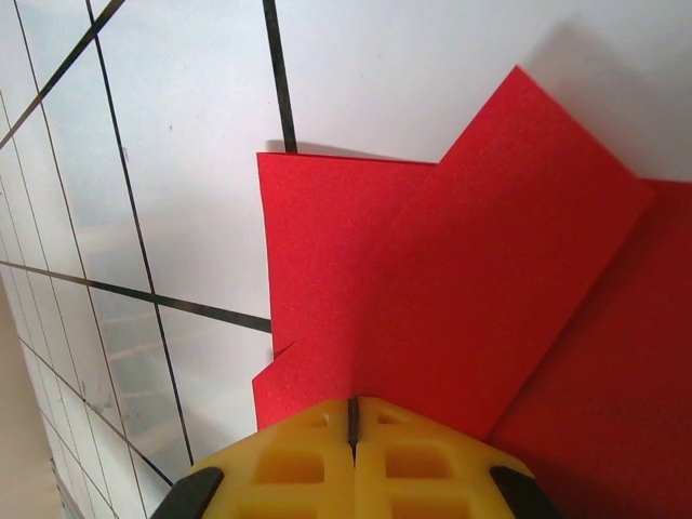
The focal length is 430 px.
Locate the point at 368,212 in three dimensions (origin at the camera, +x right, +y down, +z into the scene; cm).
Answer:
(0.4, -1.0, 8.0)

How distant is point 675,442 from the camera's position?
5.3cm

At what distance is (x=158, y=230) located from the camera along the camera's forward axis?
0.495ft

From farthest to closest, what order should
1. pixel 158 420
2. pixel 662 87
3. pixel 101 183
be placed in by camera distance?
pixel 158 420 > pixel 101 183 > pixel 662 87

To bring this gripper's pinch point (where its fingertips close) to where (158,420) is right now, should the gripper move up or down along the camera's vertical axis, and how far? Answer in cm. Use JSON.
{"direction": "down", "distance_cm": 4.0}

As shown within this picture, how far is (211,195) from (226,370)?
5.7 cm

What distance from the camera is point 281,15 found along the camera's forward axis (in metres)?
0.084

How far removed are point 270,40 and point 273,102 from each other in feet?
0.040

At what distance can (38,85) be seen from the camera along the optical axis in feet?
0.715

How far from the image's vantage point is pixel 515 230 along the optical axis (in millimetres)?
62

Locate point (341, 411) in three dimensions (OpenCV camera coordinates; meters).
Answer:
(-0.001, 0.028, 0.082)

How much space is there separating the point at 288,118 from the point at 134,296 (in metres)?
0.133

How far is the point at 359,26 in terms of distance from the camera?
0.236 feet

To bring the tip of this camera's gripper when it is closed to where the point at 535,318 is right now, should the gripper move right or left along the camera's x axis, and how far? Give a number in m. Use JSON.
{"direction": "right", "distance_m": 0.026}

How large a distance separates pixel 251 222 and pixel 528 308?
70 millimetres

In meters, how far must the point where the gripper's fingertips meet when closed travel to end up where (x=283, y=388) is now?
0.026

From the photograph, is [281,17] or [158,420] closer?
[281,17]

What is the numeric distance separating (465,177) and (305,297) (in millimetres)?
48

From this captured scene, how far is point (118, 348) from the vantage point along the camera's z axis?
22.4 cm

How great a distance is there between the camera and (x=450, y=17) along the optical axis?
0.200ft

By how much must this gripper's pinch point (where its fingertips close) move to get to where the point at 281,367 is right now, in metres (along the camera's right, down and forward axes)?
(-0.019, -0.008, 0.017)

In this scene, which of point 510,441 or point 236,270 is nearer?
point 510,441

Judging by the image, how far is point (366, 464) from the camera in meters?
0.064

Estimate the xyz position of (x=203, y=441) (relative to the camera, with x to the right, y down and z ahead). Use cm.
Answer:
(-5.6, 7.0, 16.8)

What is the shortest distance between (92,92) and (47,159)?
10.2 cm

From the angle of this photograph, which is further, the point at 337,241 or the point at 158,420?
the point at 158,420

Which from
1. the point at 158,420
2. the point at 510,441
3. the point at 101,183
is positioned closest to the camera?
the point at 510,441
